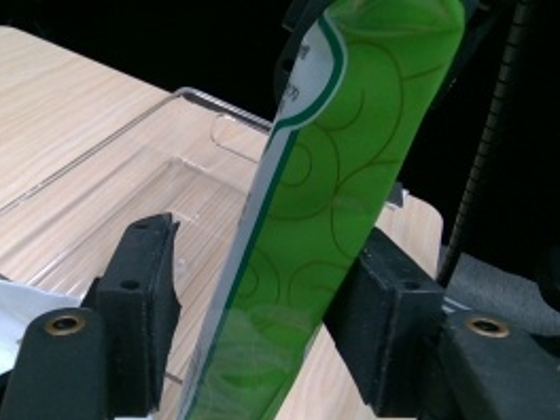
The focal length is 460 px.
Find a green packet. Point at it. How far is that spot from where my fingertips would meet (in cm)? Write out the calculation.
Where the fingertips would meet: at (260, 280), depth ≈ 11.2 cm
Green packet: at (378, 47), depth ≈ 7.3 cm
Forward = object depth − fingertip depth = 7.3 − 11.2 = -3.9 cm
Right of the fingertips ≈ 1.5 cm
Down from the fingertips ≈ -3.9 cm
Total distance = √(forward² + right² + down²) = √((-3.9)² + 1.5² + (-3.9)²) = 5.7 cm
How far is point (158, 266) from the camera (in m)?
0.09
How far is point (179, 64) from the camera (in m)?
1.14
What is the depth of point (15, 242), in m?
0.35
